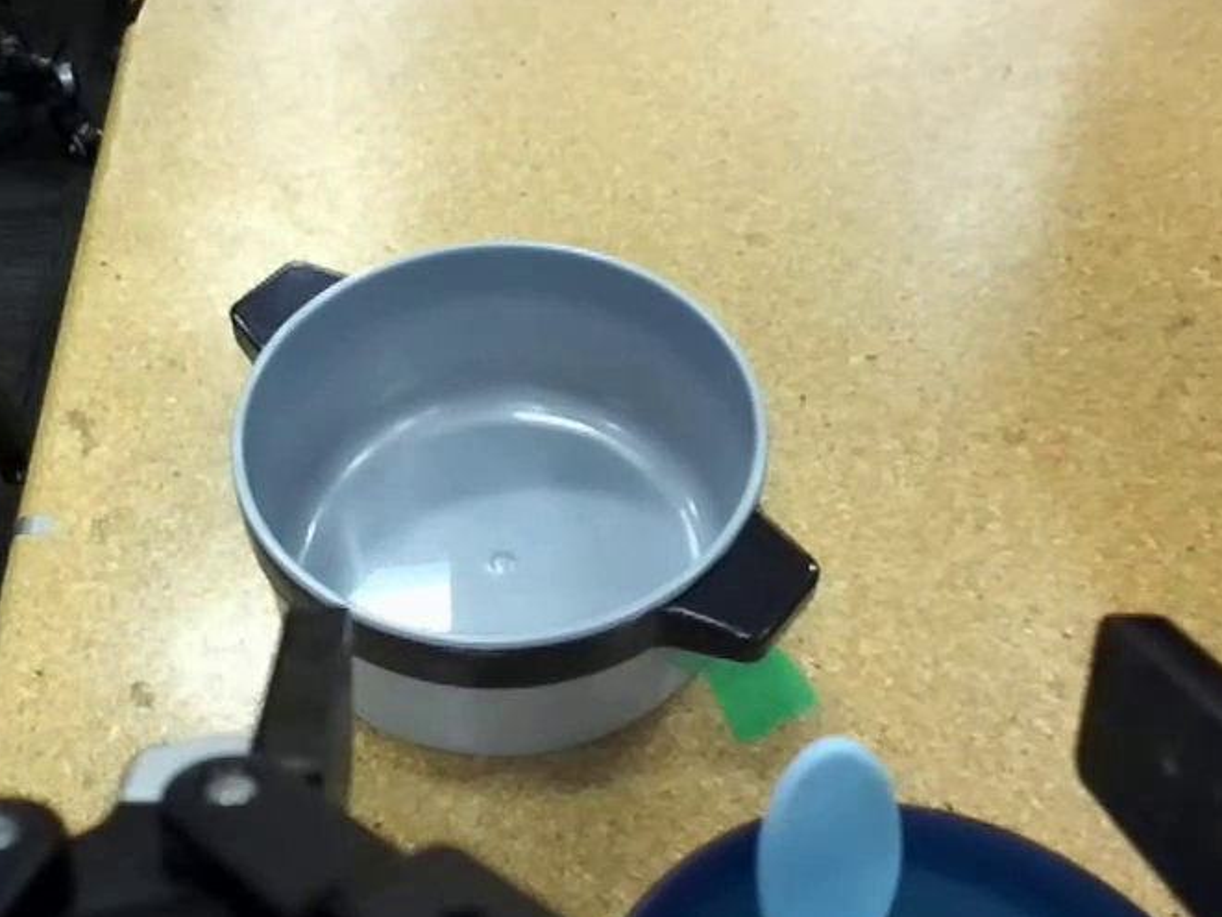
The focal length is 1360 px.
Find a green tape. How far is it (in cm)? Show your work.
Position in the image: (760, 699)
Opposite edges: (718, 704), (792, 656)
Apparent span = √((792 − 718)² + (704 − 656)²) = 88 px
Physical span ≈ 2.3 cm
Distance = focal length × physical span ÷ apparent span = 1360 × 2.3 ÷ 88 = 35.5 cm
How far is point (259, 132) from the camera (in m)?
0.48
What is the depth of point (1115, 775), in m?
0.15
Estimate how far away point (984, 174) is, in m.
0.46
